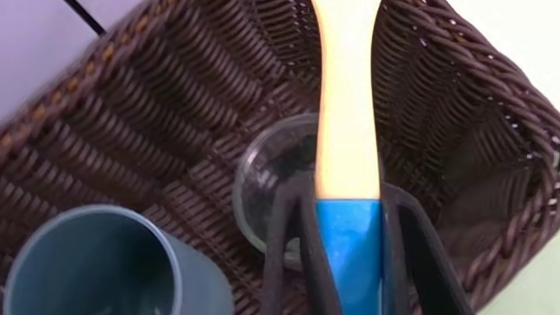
Q1. The spot at (255,303) is further than the spot at (21,160) by how much, in metres? Round it.
A1. 0.05 m

Q2. In three-dimensional space, how far apart are the spot at (446,225) and the spot at (111,113), in metres? Round it.
A2. 0.18 m

Q3. Would you say the spot at (385,99) sits under 0.1 m away from the camera?
A3. no

Q4. How far is the spot at (263,154) from where the picture was taken, in metres? Round it.
A4. 0.30 m

Q5. please estimate depth for the spot at (111,113)
(in metres) Round it.
A5. 0.29 m

Q6. Report the depth value at the spot at (198,61). (in metres) Round it.
A6. 0.30 m

